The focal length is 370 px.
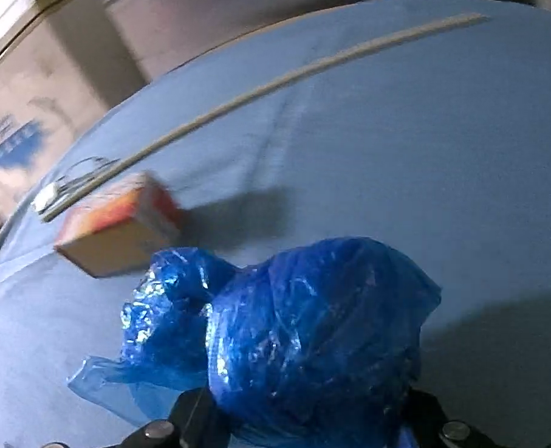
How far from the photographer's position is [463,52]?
11.28 inches

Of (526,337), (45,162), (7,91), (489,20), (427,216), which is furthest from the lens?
(45,162)

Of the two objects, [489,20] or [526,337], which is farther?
[489,20]

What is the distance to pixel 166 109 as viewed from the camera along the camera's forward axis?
44.2 cm

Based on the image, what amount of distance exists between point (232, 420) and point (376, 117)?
0.766 ft

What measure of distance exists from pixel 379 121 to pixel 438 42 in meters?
0.150

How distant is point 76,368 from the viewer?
0.702 ft

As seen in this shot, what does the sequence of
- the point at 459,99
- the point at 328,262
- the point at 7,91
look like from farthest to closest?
the point at 7,91 > the point at 459,99 > the point at 328,262

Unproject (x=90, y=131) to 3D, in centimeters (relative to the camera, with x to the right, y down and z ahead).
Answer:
(-30.4, -15.6, 54.8)

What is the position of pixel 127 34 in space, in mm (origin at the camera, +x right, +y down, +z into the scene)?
(-312, -398, 667)

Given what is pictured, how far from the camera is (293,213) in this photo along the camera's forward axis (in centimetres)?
22.6

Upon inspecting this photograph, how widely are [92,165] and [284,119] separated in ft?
0.845

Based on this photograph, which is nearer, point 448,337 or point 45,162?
point 448,337

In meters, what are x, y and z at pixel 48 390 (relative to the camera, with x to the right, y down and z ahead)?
(-0.164, 0.113, 0.211)

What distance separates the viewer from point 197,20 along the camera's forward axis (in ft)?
2.054

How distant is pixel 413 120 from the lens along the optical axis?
0.797ft

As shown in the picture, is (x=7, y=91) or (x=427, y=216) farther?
(x=7, y=91)

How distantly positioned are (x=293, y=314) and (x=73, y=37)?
102.7 centimetres

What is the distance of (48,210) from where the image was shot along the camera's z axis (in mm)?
402

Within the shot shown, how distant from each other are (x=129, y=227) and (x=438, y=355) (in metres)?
0.189

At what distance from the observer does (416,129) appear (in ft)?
0.771

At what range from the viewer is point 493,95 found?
0.231 meters

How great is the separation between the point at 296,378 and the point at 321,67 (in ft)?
1.096
